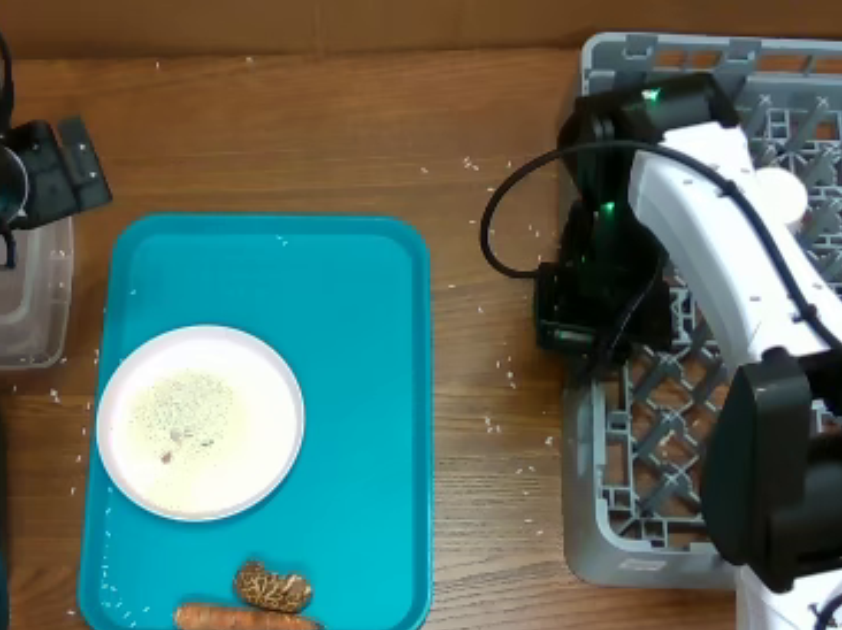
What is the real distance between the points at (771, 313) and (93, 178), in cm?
48.0
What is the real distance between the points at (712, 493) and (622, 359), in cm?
22.4
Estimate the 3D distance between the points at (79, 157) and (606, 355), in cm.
41.7
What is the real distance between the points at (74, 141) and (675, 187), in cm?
42.8
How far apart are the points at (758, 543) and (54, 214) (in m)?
0.519
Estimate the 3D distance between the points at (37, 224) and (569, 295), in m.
0.398
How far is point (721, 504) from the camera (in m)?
0.576
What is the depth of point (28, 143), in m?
0.748
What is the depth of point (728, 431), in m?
0.547
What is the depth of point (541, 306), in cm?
78.7
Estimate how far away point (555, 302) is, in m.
0.791
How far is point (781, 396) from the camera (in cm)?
51.0
